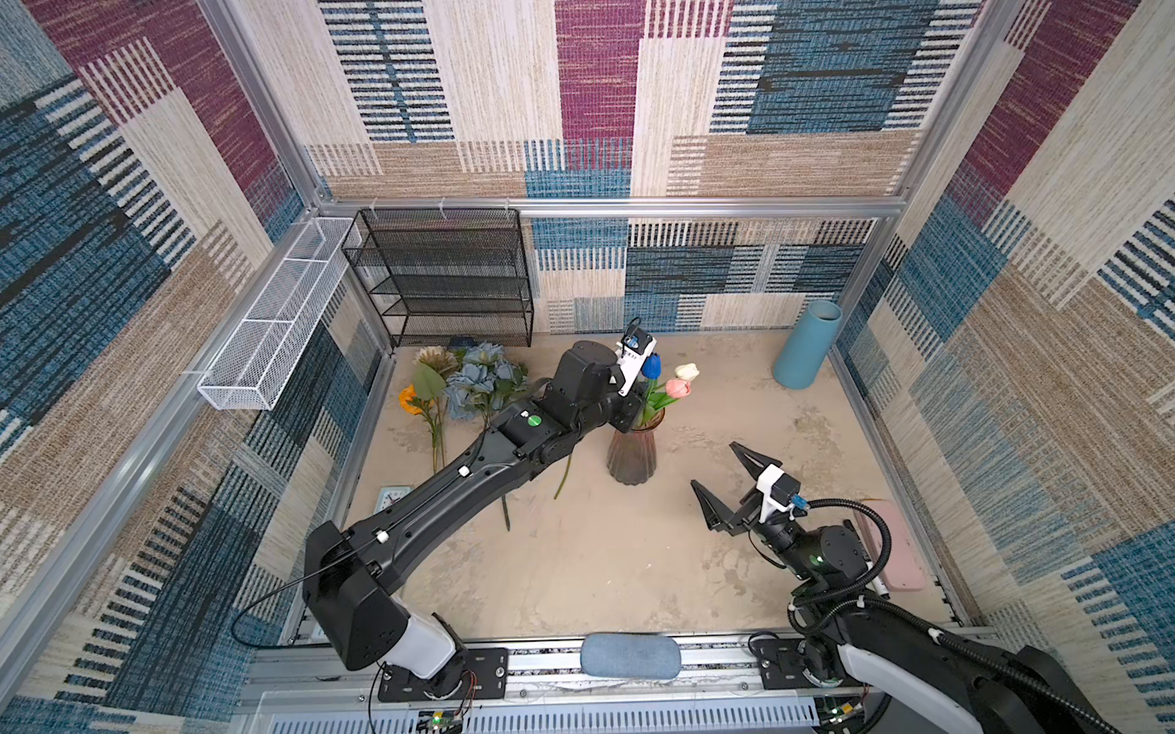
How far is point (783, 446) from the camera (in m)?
1.026
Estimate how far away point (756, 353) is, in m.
1.214
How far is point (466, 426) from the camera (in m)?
1.059
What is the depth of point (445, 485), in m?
0.467
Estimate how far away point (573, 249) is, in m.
1.087
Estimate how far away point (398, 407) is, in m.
1.085
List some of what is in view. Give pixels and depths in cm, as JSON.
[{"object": "teal cylindrical vase", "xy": [804, 358], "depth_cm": 105.8}, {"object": "pink tulip", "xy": [675, 388], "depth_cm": 74.9}, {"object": "white tulip", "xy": [687, 371], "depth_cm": 83.9}, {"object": "black wire shelf rack", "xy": [428, 273], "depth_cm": 112.3}]
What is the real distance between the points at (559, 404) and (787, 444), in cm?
68.1
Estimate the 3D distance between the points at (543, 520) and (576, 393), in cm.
46.4
